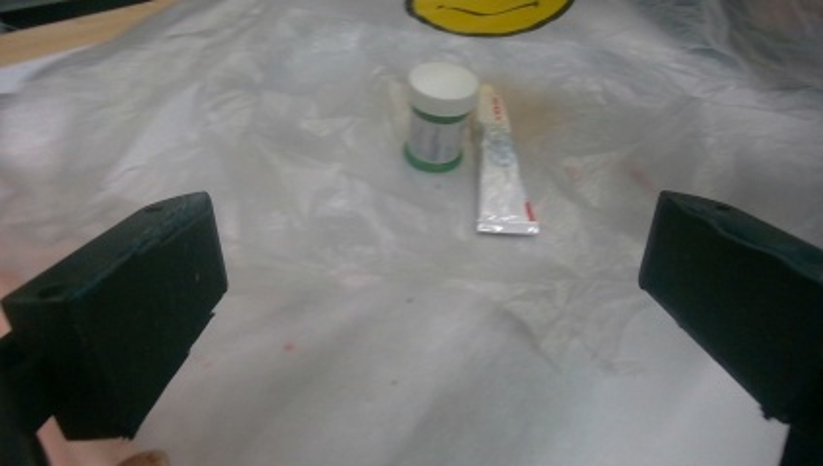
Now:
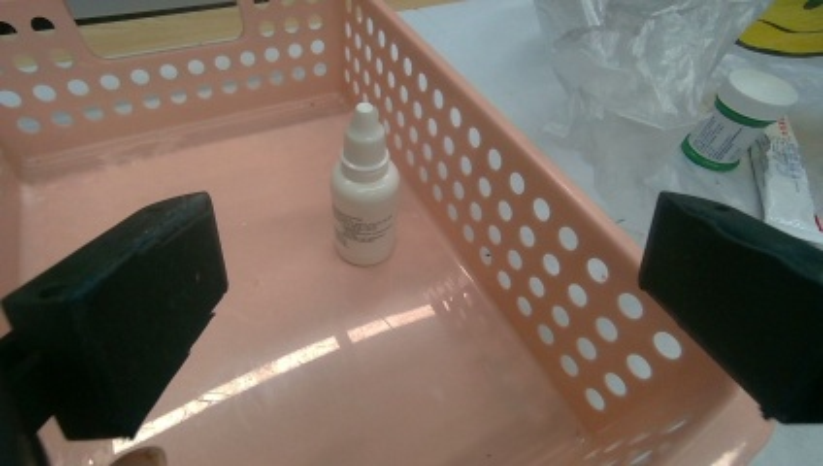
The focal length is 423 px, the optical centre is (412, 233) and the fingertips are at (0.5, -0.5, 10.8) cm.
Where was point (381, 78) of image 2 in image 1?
out of view
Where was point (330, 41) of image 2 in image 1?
out of view
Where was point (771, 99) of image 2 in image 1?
[451, 94]
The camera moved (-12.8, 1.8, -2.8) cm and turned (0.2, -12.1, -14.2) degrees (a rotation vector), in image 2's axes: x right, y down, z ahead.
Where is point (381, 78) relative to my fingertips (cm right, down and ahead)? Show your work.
In image 1: out of view, so can't triangulate
Depth by eye ≈ 23.9 cm
Right of the camera = (x − centre x) × depth / focal length = (381 − 412) × 23.9 / 423 = -1.8 cm
Down from the camera = (y − centre y) × depth / focal length = (78 − 233) × 23.9 / 423 = -8.8 cm
Offset = (right, down, depth) − fingertips = (-1.8, -8.8, 23.9) − (0.5, -0.5, 10.8) = (-2.3, -8.3, 13.1) cm
Between the fingers? no
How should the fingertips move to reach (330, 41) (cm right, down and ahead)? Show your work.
In image 1: out of view, so can't triangulate
Depth by eye ≈ 27.3 cm
Right of the camera = (x − centre x) × depth / focal length = (330 − 412) × 27.3 / 423 = -5.3 cm
Down from the camera = (y − centre y) × depth / focal length = (41 − 233) × 27.3 / 423 = -12.4 cm
Offset = (right, down, depth) − fingertips = (-5.3, -12.4, 27.3) − (0.5, -0.5, 10.8) = (-5.8, -11.9, 16.5) cm
Between the fingers? no
